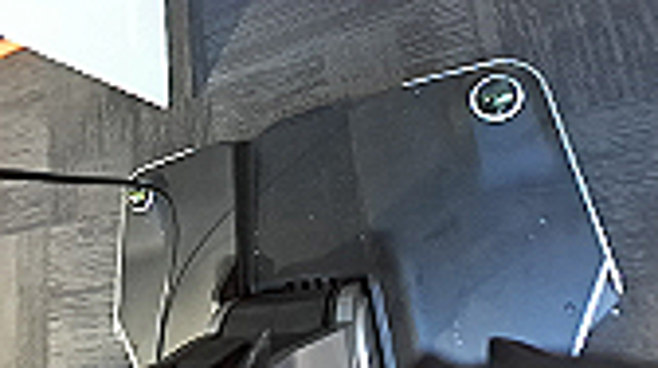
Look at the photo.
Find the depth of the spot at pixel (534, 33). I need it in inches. 23.9
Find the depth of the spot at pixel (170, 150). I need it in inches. 34.4
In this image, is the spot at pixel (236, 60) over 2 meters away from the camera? no
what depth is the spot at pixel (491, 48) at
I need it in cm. 63.5
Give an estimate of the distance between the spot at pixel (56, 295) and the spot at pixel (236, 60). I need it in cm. 81.7
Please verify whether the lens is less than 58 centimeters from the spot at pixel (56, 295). no
